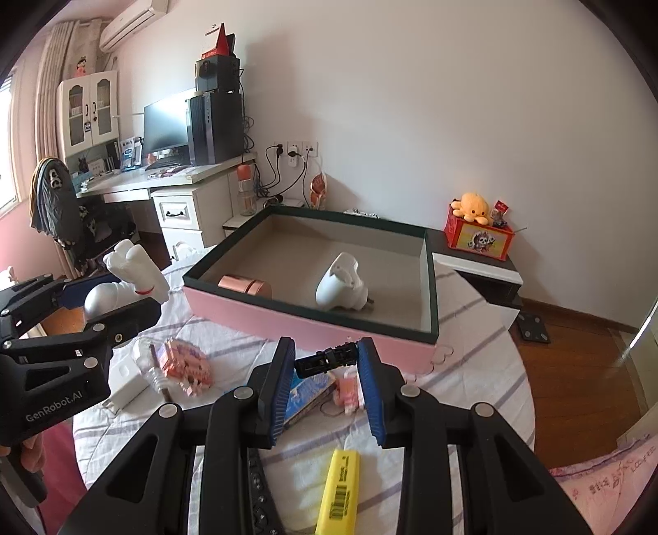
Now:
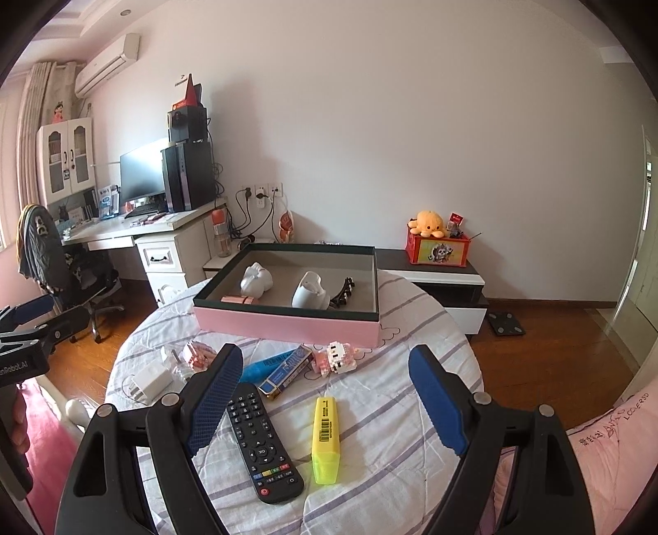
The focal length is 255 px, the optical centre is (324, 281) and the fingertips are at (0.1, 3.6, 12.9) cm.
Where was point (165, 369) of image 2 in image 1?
[137, 372]
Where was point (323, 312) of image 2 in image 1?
[357, 321]
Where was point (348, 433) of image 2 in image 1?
[368, 503]
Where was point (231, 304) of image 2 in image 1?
[231, 292]
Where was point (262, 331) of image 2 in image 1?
[270, 332]
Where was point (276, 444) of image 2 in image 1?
[269, 510]
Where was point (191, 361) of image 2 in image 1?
[166, 367]
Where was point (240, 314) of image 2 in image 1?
[241, 306]
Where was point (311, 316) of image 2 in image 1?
[339, 324]
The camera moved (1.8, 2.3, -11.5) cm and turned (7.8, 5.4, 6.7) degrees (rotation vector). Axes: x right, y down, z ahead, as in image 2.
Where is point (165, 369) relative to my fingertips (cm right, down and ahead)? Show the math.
Match in image 1: (137, 372)
Lens distortion: too large to triangulate
Estimated depth ≈ 27.4 cm
Right of the camera ≈ -21.0 cm
Down from the camera ≈ 11.6 cm
Offset = (right, down, depth) - fingertips = (-21.0, 11.6, 27.4) - (0.1, 3.6, 12.9) = (-21.1, 8.0, 14.5) cm
Between the fingers? no
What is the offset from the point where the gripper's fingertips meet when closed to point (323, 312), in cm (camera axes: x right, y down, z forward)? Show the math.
Match in image 1: (357, 321)
Lens distortion: small
Corrected for the turn = (357, 321) rotated by (-7.8, -5.4, -6.7) degrees = (340, 354)
Shift in y = 354 - 312 = 42 px
Pixels from centre = 354 - 281 = 73 px
Depth = (focal length · move down - pixels from centre · move ahead) / shift = (255 · 2.3 - 73 · (-11.5)) / 42 = (586.5 - (-839.5)) / 42 = 1426 / 42 = 34.0 cm
Right of the camera = (x - centre x) · depth / focal length = (323 - 324) · 34.0 / 255 = -0.1 cm
Down from the camera = (y - centre y) · depth / focal length = (312 - 281) · 34.0 / 255 = 4.1 cm
Offset = (right, down, depth) - fingertips = (-0.1, 4.1, 34.0) - (0.1, 3.6, 12.9) = (-0.2, 0.5, 21.1) cm
Between the fingers? no
